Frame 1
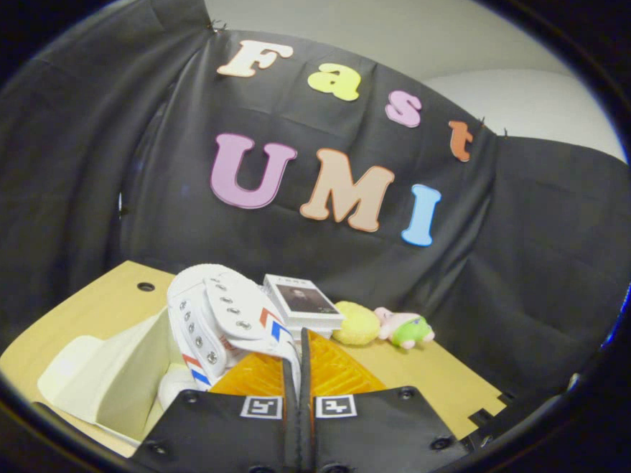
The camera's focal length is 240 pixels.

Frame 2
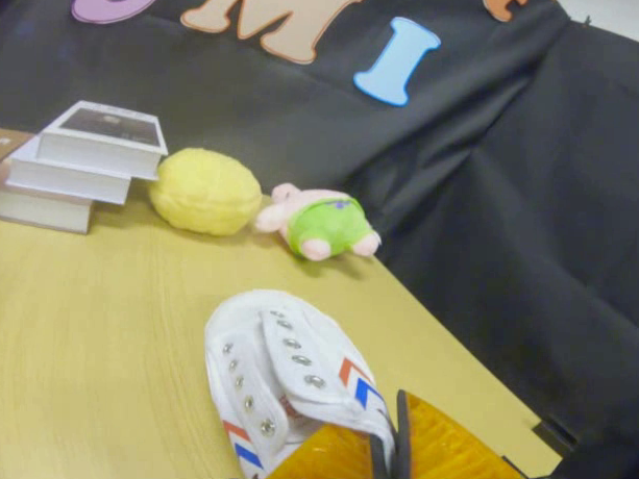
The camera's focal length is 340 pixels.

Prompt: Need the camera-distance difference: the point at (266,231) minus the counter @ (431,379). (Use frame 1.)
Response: about 397 millimeters

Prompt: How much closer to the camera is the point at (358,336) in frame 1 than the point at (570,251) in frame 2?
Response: 120 millimeters

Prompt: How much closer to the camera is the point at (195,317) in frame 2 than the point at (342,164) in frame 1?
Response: 535 millimeters

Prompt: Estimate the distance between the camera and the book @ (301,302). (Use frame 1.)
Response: about 578 millimeters

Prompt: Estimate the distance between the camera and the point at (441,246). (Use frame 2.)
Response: about 985 millimeters

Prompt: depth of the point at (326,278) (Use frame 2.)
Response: about 509 millimeters

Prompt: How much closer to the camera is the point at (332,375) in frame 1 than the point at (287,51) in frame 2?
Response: 573 millimeters

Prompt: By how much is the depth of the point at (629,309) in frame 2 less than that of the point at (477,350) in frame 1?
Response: 258 millimeters

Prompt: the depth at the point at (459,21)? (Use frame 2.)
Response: about 706 millimeters

